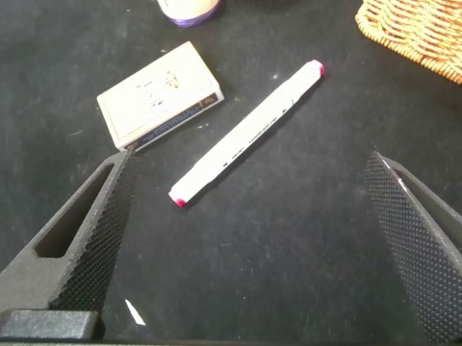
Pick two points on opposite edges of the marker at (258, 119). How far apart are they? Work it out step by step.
Physical span ≈ 15.0 cm
Opposite edges: (173, 200), (320, 63)
Apparent span = √((320 - 173)² + (200 - 63)²) = 201 px
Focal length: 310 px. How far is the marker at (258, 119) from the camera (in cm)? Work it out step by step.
Distance from the camera = focal length × physical span / apparent span = 310 × 15.0 / 201 = 23.1 cm
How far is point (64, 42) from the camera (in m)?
0.342
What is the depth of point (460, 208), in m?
0.186
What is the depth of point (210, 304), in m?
0.202
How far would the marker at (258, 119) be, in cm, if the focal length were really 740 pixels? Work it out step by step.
Distance from the camera = focal length × physical span / apparent span = 740 × 15.0 / 201 = 55.2 cm
